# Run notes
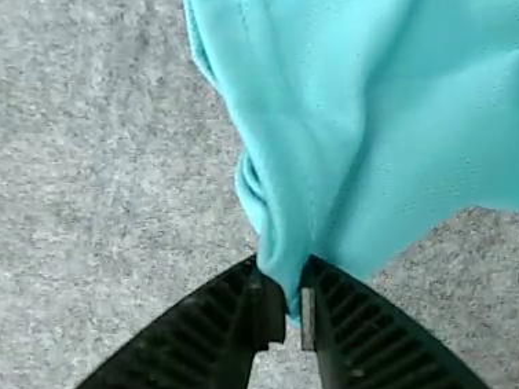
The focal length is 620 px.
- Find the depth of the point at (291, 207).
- 5.7 inches.
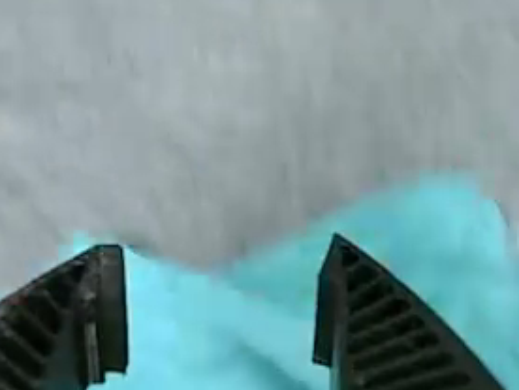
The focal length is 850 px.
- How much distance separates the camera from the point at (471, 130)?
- 12.1 inches.
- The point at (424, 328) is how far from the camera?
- 4.4 inches.
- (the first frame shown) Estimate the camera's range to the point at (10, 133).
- 8.0 inches.
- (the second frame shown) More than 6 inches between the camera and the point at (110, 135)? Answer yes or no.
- Yes.
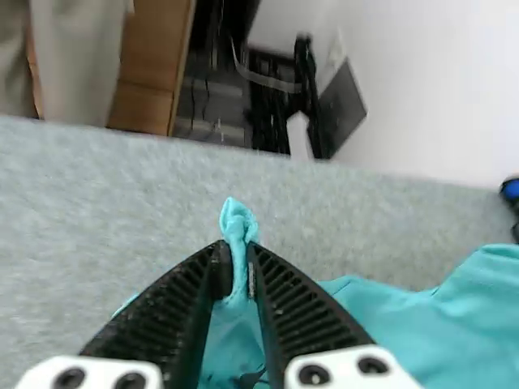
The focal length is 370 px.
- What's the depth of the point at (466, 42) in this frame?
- 30.8 inches.
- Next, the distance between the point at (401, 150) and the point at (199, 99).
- 32.0 inches.
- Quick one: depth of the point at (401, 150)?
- 37.6 inches.
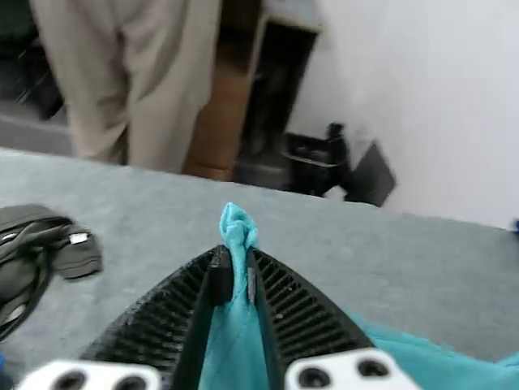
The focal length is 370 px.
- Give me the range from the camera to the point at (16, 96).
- 71.5 inches.
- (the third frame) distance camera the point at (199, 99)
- 57.3 inches.
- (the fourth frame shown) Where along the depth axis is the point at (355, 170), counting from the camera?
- 62.1 inches.
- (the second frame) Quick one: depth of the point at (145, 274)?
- 10.3 inches.
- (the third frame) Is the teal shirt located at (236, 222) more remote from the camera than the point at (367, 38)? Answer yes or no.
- No.
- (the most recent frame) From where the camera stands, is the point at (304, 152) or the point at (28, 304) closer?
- The point at (28, 304).
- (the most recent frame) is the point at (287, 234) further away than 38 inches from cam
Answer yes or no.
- No.
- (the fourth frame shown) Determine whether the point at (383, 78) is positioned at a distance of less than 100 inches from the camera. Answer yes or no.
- Yes.
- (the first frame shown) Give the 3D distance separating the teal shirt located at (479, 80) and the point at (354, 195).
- 1.7 inches.
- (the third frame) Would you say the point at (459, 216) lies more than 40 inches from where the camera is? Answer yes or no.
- No.
